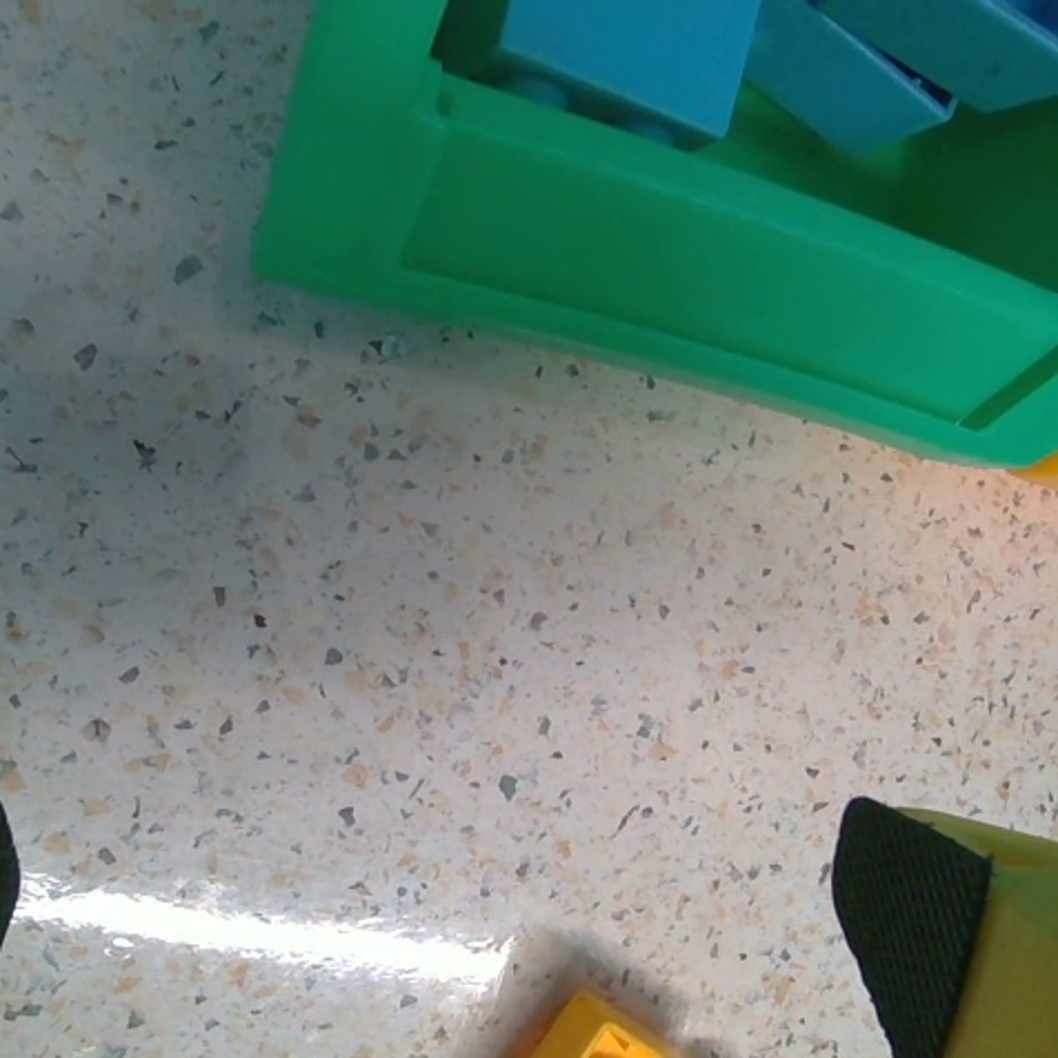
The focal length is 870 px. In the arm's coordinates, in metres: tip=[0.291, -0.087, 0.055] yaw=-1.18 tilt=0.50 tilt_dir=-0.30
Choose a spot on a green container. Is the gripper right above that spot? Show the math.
Green container: pixel (919, 294)
Going straight down, the gripper lands at: (331, 724)
Error right in the image ≈ 0.067 m
Error up in the image ≈ 0.062 m
Image right, in the arm's axes = (cos(yaw), sin(yaw)) = (cos(-1.18), sin(-1.18)) = (0.381, -0.925)
Image up, in the arm's axes = (-sin(yaw), cos(yaw)) = (0.925, 0.381)
Move = error right · image right + error up · image up = 0.067 · (0.381, -0.925) + 0.062 · (0.925, 0.381) = (0.083, -0.038) m
Goal = tip + move = (0.291, -0.087) + (0.083, -0.038) = (0.374, -0.125) m
Distance to move = √(0.083² + (-0.038)²) = 0.091 m
Lined up (within 0.02 m)? 0.091 ≥ 0.02, so no
